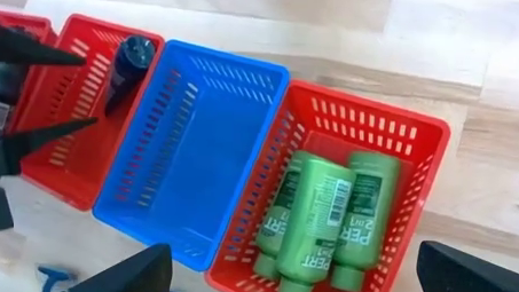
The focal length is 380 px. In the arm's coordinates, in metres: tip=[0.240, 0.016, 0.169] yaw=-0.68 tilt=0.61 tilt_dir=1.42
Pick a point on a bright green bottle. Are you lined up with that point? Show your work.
Bright green bottle: pixel (268, 239)
Going straight down, the gripper lands at: (361, 262)
Gap right in the image ≈ -0.065 m
Gap up in the image ≈ 0.015 m
Image right, in the arm's axes = (cos(yaw), sin(yaw)) = (cos(-0.68), sin(-0.68)) = (0.778, -0.629)
Image up, in the arm's axes = (-sin(yaw), cos(yaw)) = (0.629, 0.778)
Move = gap right * image right + gap up * image up = -0.065 * (0.778, -0.629) + 0.015 * (0.629, 0.778) = (-0.041, 0.053) m
New position = tip + move = (0.240, 0.016) + (-0.041, 0.053) = (0.199, 0.069) m
Length of the move = sqrt((-0.041)^2 + 0.053^2) = 0.067 m
Lined up (within 0.02 m)? 0.067 >= 0.02, so no
